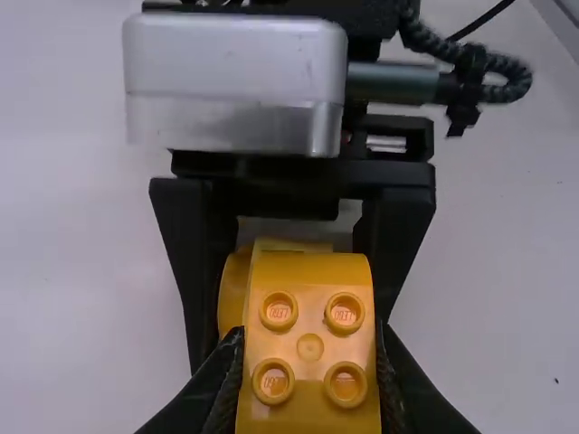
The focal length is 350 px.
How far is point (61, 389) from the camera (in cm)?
14.7
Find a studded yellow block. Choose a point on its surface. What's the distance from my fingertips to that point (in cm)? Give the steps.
Where the fingertips would meet: at (299, 348), depth ≈ 9.5 cm
Studded yellow block: at (304, 309), depth ≈ 9.0 cm
Ahead = object depth - fingertip depth = 9.0 - 9.5 = -0.5 cm
Right of the fingertips ≈ 0.1 cm
Down from the fingertips ≈ -1.2 cm
Total distance = √(ahead² + right² + down²) = √((-0.5)² + 0.1² + (-1.2)²) = 1.3 cm
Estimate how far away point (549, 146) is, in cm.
24.1
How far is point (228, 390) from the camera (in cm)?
7.4
